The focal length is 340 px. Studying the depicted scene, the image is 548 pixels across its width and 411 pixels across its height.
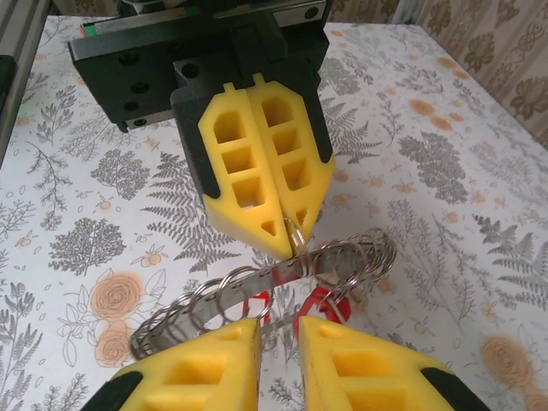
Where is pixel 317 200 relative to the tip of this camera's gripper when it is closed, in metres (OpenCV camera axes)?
(0.014, -0.037, 0.033)

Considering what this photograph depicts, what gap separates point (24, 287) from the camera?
271 millimetres

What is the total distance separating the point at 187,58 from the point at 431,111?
0.484m

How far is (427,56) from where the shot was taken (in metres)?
0.625

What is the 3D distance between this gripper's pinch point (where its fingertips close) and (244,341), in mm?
21

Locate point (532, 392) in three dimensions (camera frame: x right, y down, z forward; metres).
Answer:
(0.213, 0.156, 0.276)

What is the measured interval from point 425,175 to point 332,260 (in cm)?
33.7

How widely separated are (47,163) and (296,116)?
338 mm

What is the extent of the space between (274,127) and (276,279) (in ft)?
0.183

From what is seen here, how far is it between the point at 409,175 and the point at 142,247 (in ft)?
1.047

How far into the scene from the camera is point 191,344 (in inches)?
2.90

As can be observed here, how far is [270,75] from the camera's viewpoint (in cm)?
12.2

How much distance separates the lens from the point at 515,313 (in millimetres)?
319

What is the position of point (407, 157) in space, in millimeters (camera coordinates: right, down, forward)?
(172, -63, 439)

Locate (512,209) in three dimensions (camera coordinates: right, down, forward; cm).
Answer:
(28.9, 0.5, 40.6)

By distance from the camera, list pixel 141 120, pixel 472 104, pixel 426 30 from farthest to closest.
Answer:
pixel 426 30
pixel 472 104
pixel 141 120

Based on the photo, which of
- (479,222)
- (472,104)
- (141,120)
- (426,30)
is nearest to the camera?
(141,120)

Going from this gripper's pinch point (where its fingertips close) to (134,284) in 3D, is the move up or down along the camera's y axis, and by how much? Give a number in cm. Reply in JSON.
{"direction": "down", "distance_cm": 3.2}

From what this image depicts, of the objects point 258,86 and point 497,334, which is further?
point 497,334

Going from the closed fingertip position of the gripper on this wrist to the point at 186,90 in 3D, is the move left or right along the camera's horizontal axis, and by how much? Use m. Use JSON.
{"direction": "left", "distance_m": 0.033}

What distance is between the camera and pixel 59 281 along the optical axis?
278 mm

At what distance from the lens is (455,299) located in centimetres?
32.0

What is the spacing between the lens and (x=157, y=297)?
0.281m

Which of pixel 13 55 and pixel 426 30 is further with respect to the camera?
pixel 426 30

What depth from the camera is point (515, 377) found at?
0.923 ft

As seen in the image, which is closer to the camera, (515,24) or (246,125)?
(246,125)

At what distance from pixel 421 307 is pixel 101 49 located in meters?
0.314
